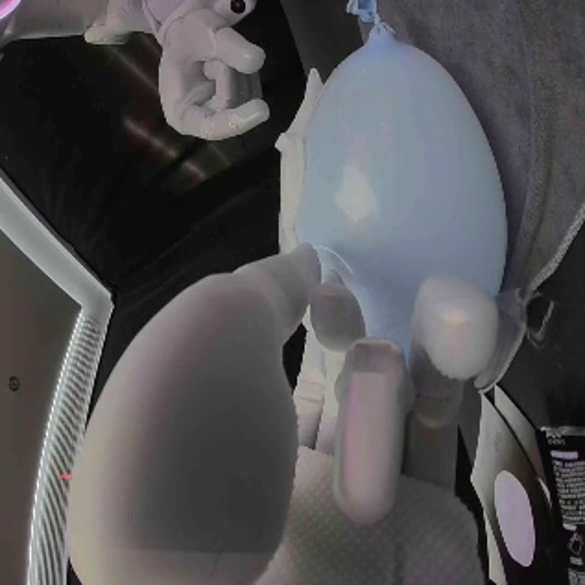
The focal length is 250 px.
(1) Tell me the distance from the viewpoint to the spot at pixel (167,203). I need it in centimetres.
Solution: 113.6
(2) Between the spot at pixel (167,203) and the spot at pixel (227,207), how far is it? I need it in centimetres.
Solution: 31.1
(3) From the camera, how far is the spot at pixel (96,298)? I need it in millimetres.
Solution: 1257
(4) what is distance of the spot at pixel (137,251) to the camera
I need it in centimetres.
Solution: 126.4
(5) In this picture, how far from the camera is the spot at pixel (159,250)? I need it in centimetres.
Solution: 130.5
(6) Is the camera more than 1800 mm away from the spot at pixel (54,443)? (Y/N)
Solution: N
